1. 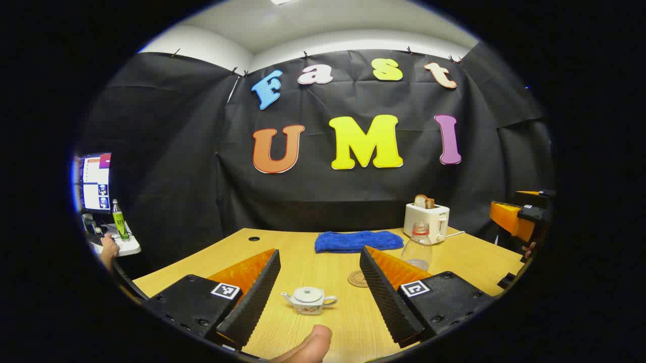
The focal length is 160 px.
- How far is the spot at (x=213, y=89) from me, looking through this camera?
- 75.9 cm
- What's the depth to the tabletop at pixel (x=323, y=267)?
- 43.3 cm
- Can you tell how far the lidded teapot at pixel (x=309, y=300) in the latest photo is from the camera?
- 19.4 cm
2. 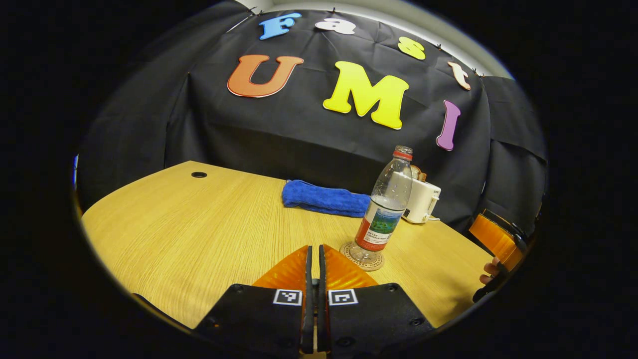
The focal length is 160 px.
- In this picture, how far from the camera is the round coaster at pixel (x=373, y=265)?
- 22.5 cm
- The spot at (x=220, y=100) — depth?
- 49.5 cm
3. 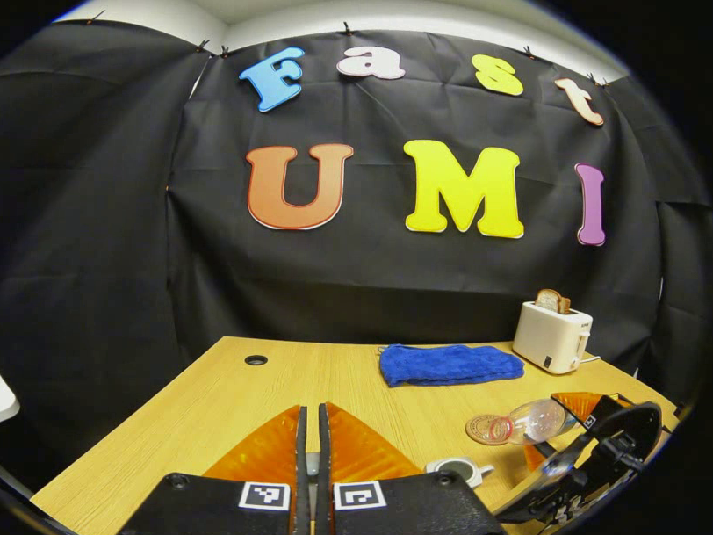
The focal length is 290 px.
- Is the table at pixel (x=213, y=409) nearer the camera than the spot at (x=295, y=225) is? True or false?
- true
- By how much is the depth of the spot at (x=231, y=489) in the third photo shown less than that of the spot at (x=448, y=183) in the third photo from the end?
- 58.2 cm
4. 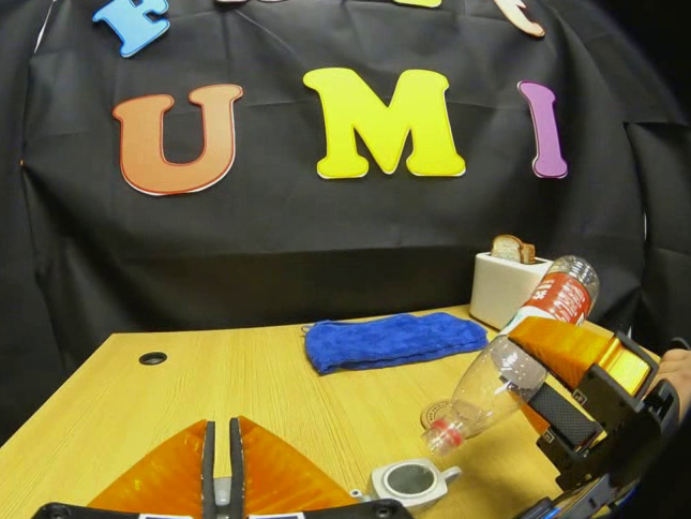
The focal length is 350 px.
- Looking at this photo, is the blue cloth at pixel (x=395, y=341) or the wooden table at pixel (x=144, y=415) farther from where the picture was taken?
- the blue cloth
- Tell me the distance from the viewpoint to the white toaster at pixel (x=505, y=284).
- 66.3 cm
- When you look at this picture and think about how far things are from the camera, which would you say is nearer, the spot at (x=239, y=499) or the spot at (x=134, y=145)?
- the spot at (x=239, y=499)
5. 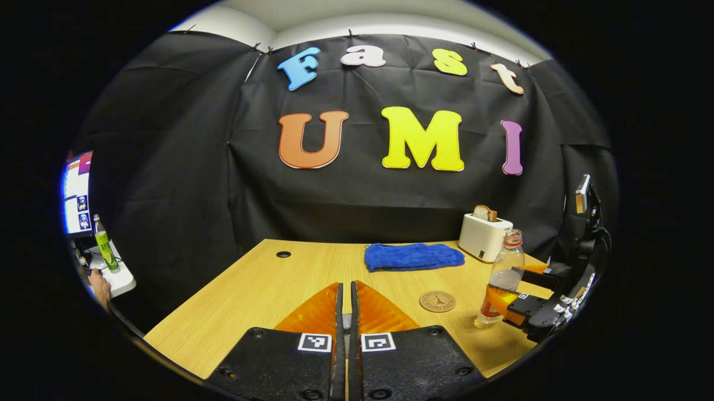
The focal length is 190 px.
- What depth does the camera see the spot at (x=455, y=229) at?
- 72.8 cm
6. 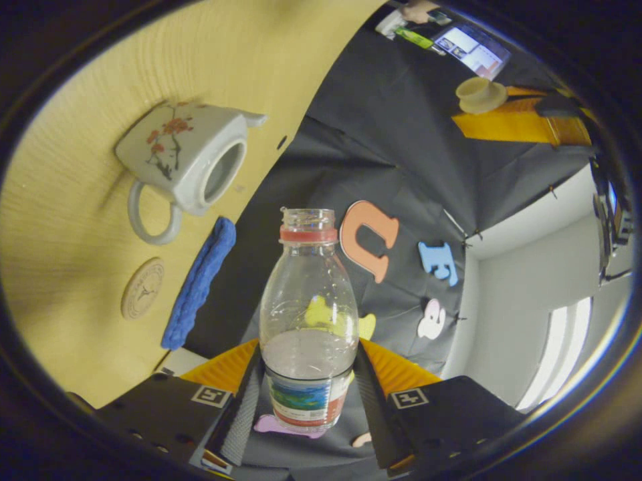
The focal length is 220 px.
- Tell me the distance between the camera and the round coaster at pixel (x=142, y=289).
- 18.1 cm
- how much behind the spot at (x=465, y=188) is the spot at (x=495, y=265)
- 109.0 cm
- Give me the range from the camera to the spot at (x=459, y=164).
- 97.0 cm
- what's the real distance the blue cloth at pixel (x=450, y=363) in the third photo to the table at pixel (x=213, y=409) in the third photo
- 48.6 cm
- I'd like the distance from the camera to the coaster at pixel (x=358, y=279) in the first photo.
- 35.5 cm
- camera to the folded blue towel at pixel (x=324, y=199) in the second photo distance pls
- 43.6 cm
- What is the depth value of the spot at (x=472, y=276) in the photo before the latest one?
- 44.6 cm
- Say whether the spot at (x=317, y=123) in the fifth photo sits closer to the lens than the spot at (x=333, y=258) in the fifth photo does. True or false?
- false
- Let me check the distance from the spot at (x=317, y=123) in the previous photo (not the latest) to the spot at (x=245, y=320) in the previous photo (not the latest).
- 82.4 cm
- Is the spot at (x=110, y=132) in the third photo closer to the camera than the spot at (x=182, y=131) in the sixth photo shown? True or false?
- false
